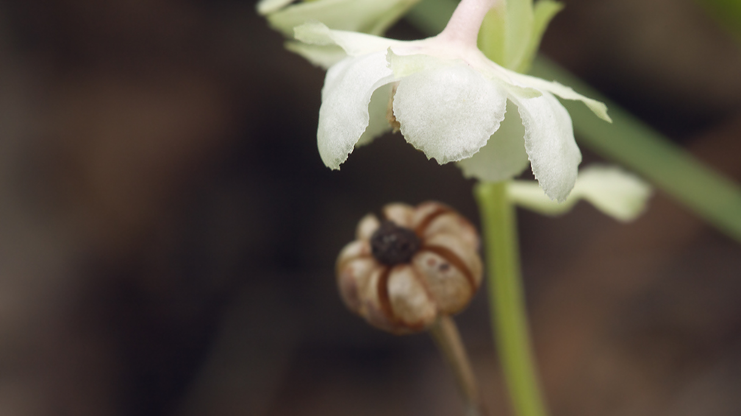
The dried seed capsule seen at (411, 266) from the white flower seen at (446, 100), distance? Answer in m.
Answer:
0.010
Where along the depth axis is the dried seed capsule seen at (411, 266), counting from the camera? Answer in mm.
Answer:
63
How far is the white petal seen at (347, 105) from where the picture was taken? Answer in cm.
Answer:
5.7
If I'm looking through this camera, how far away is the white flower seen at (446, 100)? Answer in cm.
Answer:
5.7
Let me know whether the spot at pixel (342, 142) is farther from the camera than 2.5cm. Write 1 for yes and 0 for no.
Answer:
1
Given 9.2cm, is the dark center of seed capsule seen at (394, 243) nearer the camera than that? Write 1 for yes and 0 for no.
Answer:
1
